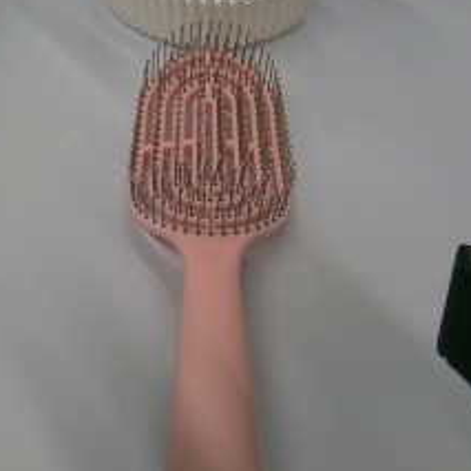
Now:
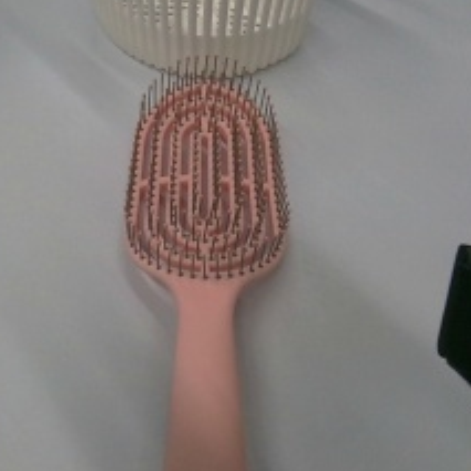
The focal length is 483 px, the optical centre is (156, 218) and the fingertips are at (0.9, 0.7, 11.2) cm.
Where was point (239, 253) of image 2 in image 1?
[245, 211]
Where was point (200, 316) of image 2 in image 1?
[207, 275]
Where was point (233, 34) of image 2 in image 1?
[236, 3]
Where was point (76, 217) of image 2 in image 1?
[79, 182]
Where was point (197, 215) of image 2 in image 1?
[202, 176]
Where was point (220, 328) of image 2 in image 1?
[227, 287]
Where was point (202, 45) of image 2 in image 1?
[205, 12]
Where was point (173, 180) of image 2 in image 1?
[177, 144]
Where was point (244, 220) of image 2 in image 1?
[249, 181]
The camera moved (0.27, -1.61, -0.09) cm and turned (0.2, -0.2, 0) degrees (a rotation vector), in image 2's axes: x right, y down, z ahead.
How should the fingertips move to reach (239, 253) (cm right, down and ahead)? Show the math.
Match in image 1: (245, 211)
Lens distortion: small
With the camera's turn undone = (245, 211) rotated by (-0.2, 0.2, 0) degrees = (247, 213)
Disparity in y = 213 - 253 = -40 px
Pixels from centre = 213 - 218 = -5 px
Depth = (focal length * move down - pixels from centre * move ahead) / disparity = (483 * (-1.61) - (-5) * (-0.09)) / (-40) = (-777.63 - 0.45) / (-40) = -778.08 / (-40) = 19.5 cm
Right of the camera = (x - centre x) * depth / focal length = (239 - 156) * 19.5 / 483 = 3.4 cm
Down from the camera = (y - centre y) * depth / focal length = (253 - 218) * 19.5 / 483 = 1.4 cm
From the fingertips = (right, down, depth) - fingertips = (3.4, 1.4, 19.5) - (0.9, 0.7, 11.2) = (2.5, 0.7, 8.3) cm
If I closed now, would that point be between the fingertips? no
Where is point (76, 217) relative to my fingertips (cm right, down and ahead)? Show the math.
Match in image 1: (79, 182)
Lens distortion: small
With the camera's turn undone = (79, 182) rotated by (-0.2, 0.2, 0) degrees = (81, 184)
Disparity in y = 184 - 217 = -33 px
Pixels from centre = 184 - 218 = -34 px
Depth = (focal length * move down - pixels from centre * move ahead) / disparity = (483 * (-1.61) - (-34) * (-0.09)) / (-33) = (-777.63 - 3.06) / (-33) = -780.69 / (-33) = 23.7 cm
Right of the camera = (x - centre x) * depth / focal length = (76 - 156) * 23.7 / 483 = -3.9 cm
Down from the camera = (y - centre y) * depth / focal length = (217 - 218) * 23.7 / 483 = 0.0 cm
From the fingertips = (right, down, depth) - fingertips = (-3.9, 0.0, 23.7) - (0.9, 0.7, 11.2) = (-4.8, -0.7, 12.5) cm
If I closed now, would that point be between the fingertips? no
